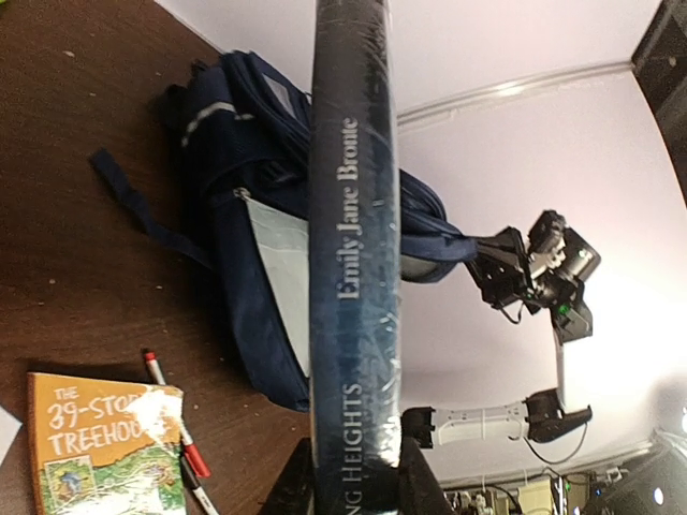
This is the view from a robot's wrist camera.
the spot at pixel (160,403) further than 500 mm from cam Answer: No
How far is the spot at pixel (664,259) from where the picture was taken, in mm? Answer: 690 mm
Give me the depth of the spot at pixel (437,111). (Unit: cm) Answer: 90.6 cm
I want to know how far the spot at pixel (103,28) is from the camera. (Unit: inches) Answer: 11.4 in
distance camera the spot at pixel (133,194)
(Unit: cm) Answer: 31.9 cm
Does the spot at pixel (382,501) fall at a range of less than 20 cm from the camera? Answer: Yes
